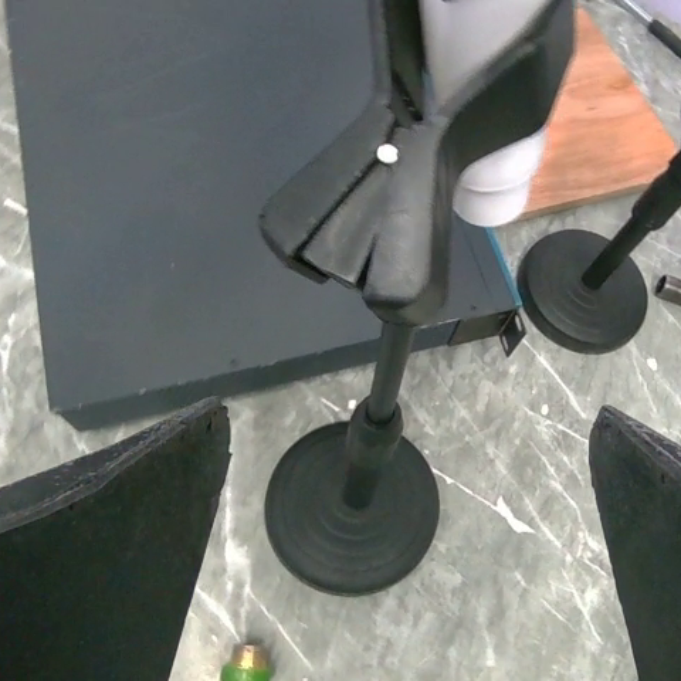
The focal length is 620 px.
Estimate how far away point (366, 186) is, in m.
0.127
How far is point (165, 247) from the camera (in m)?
0.383
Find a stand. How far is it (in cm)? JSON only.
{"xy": [375, 525], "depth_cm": 38.1}
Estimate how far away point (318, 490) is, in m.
0.383
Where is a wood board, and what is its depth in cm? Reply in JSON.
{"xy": [609, 152], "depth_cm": 56.5}
